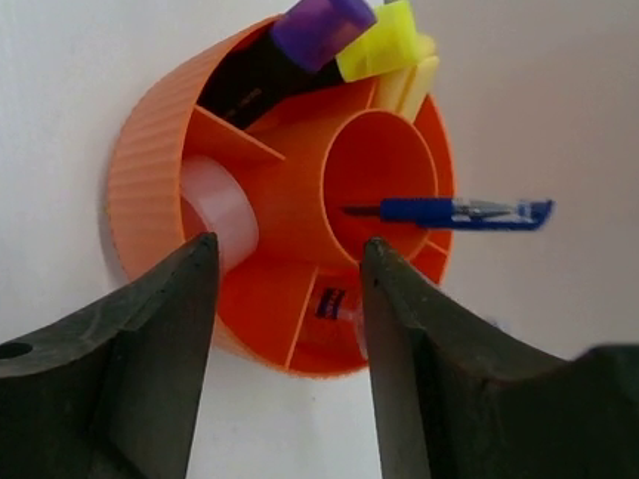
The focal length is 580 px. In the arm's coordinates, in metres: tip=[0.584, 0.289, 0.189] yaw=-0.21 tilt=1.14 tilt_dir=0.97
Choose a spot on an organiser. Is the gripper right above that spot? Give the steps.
Organiser: pixel (324, 151)
Where the gripper would land: (122, 248)
Offset right in the image ≈ 0.040 m
Offset up in the image ≈ 0.033 m
Image right, in the arm's axes = (cos(yaw), sin(yaw)) = (cos(-0.21), sin(-0.21)) = (0.978, -0.208)
Image up, in the arm's axes = (-sin(yaw), cos(yaw)) = (0.208, 0.978)
Move = offset right * image right + offset up * image up = 0.040 * (0.978, -0.208) + 0.033 * (0.208, 0.978) = (0.046, 0.024) m
Target = tip + move = (0.584, 0.289) + (0.046, 0.024) = (0.630, 0.313) m
Length of the move = sqrt(0.046^2 + 0.024^2) = 0.052 m
Lined up (within 0.02 m)? 0.052 >= 0.02, so no
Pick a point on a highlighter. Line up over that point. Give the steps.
Highlighter: pixel (265, 70)
Where the gripper would land: (122, 248)
Offset right in the image ≈ 0.035 m
Offset up in the image ≈ 0.069 m
Image right, in the arm's axes = (cos(yaw), sin(yaw)) = (cos(-0.21), sin(-0.21)) = (0.978, -0.208)
Image up, in the arm's axes = (-sin(yaw), cos(yaw)) = (0.208, 0.978)
Move = offset right * image right + offset up * image up = 0.035 * (0.978, -0.208) + 0.069 * (0.208, 0.978) = (0.049, 0.060) m
Target = tip + move = (0.584, 0.289) + (0.049, 0.060) = (0.633, 0.349) m
Length of the move = sqrt(0.049^2 + 0.060^2) = 0.077 m
Already lined up (within 0.02 m)? 0.077 >= 0.02, so no
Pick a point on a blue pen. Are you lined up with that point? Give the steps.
Blue pen: pixel (431, 213)
Where the gripper would land: (122, 248)
Offset right in the image ≈ 0.087 m
Offset up in the image ≈ 0.012 m
Image right, in the arm's axes = (cos(yaw), sin(yaw)) = (cos(-0.21), sin(-0.21)) = (0.978, -0.208)
Image up, in the arm's axes = (-sin(yaw), cos(yaw)) = (0.208, 0.978)
Move = offset right * image right + offset up * image up = 0.087 * (0.978, -0.208) + 0.012 * (0.208, 0.978) = (0.088, -0.006) m
Target = tip + move = (0.584, 0.289) + (0.088, -0.006) = (0.672, 0.283) m
Length of the move = sqrt(0.088^2 + (-0.006)^2) = 0.088 m
Lined up (within 0.02 m)? 0.088 >= 0.02, so no
